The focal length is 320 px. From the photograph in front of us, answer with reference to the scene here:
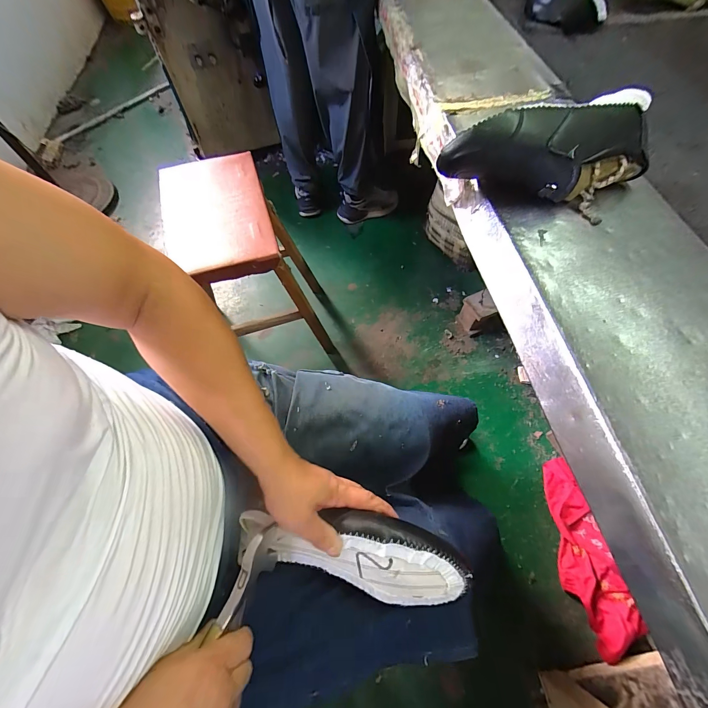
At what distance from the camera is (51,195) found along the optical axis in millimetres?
220

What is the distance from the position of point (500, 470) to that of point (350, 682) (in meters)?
0.728

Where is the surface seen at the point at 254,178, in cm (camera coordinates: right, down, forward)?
(-24.7, -43.4, 78.7)

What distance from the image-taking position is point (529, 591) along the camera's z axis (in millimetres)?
783

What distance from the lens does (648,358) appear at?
1.034ft

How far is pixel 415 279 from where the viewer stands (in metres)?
1.263

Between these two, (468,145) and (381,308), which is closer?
(468,145)

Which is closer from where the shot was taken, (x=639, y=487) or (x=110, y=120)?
(x=639, y=487)

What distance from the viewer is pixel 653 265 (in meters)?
0.365

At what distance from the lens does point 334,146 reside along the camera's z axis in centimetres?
121.9

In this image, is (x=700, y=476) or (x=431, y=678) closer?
(x=700, y=476)

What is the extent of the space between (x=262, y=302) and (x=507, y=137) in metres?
0.987

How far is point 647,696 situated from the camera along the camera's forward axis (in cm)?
63.1

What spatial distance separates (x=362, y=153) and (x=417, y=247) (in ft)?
1.354

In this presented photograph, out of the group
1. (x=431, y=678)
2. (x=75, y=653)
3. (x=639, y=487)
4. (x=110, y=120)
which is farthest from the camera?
(x=110, y=120)

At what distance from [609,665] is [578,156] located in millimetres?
973

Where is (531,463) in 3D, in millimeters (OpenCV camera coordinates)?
(516, 318, 926)

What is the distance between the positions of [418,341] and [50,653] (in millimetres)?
1031

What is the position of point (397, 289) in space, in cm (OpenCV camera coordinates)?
(17.0, -25.2, 124.2)

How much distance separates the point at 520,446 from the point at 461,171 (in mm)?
825

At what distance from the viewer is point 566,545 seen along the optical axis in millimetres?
821

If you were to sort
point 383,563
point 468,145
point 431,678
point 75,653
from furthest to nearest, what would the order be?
point 431,678 > point 468,145 > point 383,563 > point 75,653

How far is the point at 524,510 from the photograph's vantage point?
2.853 feet
